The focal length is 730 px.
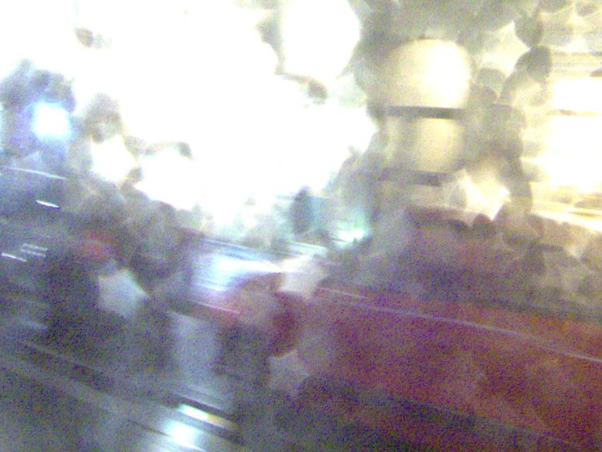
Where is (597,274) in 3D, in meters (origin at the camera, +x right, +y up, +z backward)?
(1.48, -0.23, -3.65)

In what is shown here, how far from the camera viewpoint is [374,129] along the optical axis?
38.4 ft

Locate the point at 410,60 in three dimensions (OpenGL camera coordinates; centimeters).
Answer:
(177, 255, -1156)

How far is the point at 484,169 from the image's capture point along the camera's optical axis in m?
10.4

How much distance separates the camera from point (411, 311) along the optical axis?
4.15 m

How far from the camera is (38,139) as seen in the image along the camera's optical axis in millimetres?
17756

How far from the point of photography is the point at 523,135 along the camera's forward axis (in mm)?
10102

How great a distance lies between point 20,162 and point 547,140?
516 inches

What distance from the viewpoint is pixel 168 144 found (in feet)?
47.6

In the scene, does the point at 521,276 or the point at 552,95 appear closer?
the point at 521,276

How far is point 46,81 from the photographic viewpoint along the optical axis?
17.8m

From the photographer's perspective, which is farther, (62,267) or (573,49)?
(573,49)

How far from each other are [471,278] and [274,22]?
9373 mm

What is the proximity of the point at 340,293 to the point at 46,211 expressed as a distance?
407 centimetres

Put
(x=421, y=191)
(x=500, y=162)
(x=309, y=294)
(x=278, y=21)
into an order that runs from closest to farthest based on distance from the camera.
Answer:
(x=309, y=294)
(x=500, y=162)
(x=421, y=191)
(x=278, y=21)

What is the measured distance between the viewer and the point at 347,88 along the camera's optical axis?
1181 cm

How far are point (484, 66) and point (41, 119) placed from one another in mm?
11561

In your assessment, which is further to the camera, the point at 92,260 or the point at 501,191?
the point at 501,191

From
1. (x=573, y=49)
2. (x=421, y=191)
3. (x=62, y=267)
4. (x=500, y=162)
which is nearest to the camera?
(x=62, y=267)

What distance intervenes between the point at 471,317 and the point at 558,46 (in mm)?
7012

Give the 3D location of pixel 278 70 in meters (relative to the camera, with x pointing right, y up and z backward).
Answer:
(-0.39, 2.60, -12.52)

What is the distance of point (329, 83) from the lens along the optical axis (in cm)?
1212

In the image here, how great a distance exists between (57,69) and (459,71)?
406 inches
